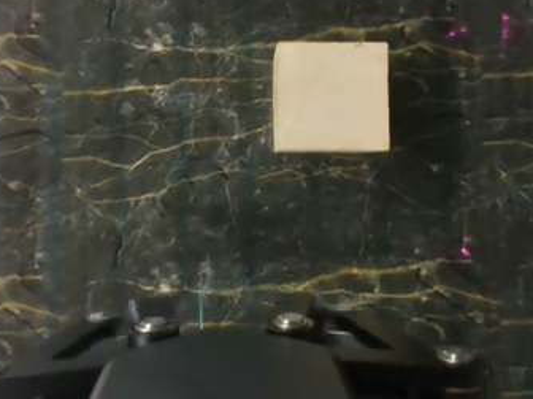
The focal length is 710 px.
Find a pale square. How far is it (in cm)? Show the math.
Pixel: (330, 75)
Opposite edges: (273, 96), (387, 96)
Span in pixels = 387 − 273 = 114 px
Actual span ≈ 6.1 cm
Distance = focal length × actual span ÷ span in pixels = 710 × 6.1 ÷ 114 = 38.0 cm
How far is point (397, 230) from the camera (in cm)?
43.3
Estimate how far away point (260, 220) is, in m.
0.435
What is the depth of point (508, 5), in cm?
44.3
